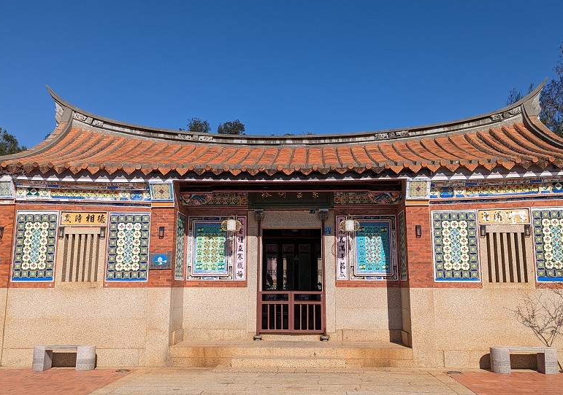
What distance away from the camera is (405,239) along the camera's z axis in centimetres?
870

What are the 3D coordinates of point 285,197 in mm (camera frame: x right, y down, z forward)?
(81, 7, 9870)

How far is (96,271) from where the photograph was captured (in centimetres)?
891

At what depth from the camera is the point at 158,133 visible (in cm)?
1173

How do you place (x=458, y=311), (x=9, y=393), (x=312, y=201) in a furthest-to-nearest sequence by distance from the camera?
(x=312, y=201) → (x=458, y=311) → (x=9, y=393)

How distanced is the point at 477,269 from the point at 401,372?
7.56 feet

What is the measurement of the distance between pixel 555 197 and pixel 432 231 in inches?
87.6

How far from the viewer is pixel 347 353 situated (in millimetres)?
8346

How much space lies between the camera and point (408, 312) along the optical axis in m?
8.59

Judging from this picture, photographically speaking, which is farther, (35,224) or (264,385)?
(35,224)

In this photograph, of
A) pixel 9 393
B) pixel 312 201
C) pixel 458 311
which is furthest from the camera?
pixel 312 201

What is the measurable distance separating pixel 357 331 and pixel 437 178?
3.45m

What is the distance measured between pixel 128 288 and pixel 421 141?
716cm

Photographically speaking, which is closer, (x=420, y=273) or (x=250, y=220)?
(x=420, y=273)

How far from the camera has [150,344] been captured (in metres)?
8.55

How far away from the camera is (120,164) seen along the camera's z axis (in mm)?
8691

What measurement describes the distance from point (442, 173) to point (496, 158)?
0.95m

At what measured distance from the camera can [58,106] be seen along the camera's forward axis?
11118 millimetres

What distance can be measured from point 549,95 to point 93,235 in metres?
23.4

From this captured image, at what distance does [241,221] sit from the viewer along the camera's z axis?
996 cm

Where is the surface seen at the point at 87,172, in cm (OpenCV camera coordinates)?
(-354, -46, 869)

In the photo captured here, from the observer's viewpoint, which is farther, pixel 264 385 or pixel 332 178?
pixel 332 178

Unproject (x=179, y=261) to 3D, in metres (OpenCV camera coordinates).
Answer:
(-2.04, 1.29, 9.44)
